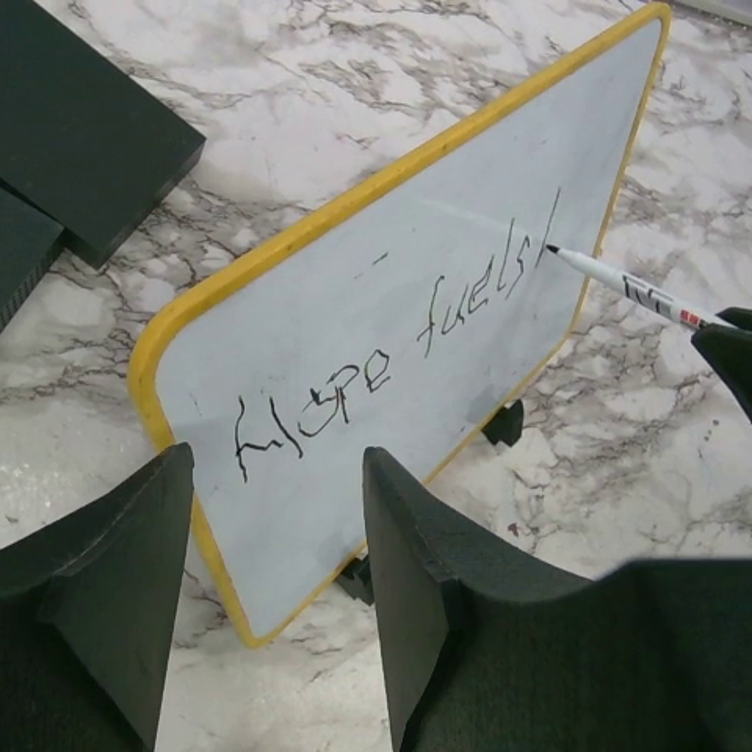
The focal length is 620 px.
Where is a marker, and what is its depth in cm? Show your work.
Location: (614, 278)
Endpoints: (546, 246), (708, 325)
Size in pixels = √((708 − 546)² + (325 − 246)²) = 180 px
Physical size ≈ 8.1 cm
Distance = focal length × physical size / size in pixels = 620 × 8.1 / 180 = 27.9 cm
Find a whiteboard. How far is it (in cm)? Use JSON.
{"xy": [395, 317], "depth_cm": 22.8}
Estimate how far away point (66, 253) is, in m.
0.333
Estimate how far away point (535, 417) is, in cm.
42.2
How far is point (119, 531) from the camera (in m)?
0.093
